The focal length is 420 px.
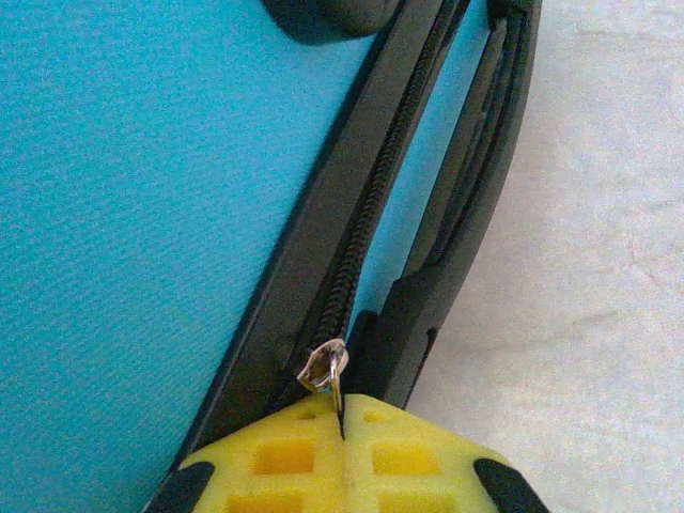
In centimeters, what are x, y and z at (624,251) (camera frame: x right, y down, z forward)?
(11.3, -0.2, 16.4)

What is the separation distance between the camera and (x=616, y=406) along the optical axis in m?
0.14

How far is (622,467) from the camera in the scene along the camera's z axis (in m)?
0.14

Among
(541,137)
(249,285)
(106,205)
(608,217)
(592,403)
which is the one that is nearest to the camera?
(106,205)

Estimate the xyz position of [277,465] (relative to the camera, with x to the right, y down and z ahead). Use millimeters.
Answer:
(-10, 35, 71)

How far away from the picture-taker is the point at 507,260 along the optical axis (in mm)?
183

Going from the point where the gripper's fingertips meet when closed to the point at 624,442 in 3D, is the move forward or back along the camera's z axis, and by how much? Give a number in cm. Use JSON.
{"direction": "forward", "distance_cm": 4.5}

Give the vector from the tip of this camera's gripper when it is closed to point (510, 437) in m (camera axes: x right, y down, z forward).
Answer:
(0.062, 0.031, 0.060)

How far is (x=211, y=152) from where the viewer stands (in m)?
0.06

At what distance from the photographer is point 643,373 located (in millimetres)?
144

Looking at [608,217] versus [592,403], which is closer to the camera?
[592,403]

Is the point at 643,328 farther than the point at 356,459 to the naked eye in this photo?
Yes

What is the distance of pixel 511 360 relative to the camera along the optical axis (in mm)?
164

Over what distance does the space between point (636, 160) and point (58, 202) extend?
20.8cm

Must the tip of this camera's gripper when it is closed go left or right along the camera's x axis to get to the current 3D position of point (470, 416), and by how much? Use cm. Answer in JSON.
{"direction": "right", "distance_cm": 5.0}

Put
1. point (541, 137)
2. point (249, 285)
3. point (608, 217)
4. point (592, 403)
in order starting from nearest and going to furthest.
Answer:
point (249, 285), point (592, 403), point (608, 217), point (541, 137)

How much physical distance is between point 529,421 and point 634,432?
0.104 feet

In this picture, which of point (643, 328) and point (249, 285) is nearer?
point (249, 285)

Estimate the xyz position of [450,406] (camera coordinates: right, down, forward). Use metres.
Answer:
(0.045, 0.059, 0.167)

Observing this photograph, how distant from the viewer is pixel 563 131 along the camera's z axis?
0.20m

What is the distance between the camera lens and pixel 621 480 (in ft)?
0.44

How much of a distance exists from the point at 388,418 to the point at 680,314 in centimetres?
13.2

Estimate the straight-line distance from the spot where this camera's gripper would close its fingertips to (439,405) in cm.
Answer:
8.9

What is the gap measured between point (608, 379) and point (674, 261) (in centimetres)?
5.2

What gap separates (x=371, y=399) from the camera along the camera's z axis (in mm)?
85

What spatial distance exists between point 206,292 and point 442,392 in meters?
0.13

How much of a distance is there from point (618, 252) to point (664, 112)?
0.07 m
